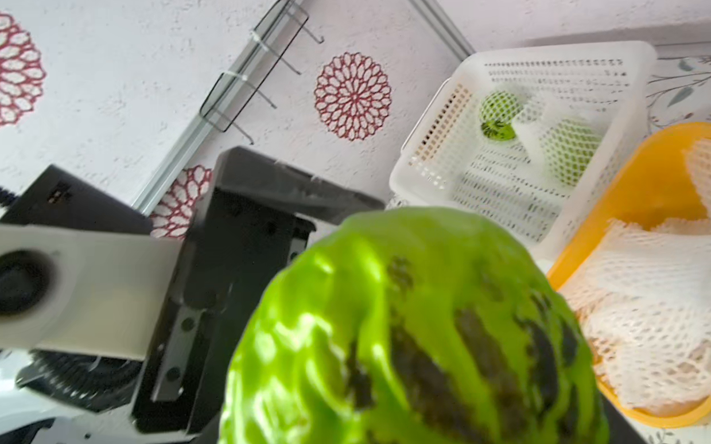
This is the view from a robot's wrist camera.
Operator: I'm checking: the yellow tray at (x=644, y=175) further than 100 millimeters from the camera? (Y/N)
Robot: Y.
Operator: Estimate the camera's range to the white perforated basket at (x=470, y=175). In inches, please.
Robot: 25.3 inches.
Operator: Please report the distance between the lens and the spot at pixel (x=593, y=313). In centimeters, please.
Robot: 32.4 centimeters.
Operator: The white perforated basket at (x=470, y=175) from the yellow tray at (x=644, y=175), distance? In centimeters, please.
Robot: 30.5 centimeters.
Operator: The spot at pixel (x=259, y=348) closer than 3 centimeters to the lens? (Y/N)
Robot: N.
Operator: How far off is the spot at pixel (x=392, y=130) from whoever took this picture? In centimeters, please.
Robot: 85.5 centimeters.
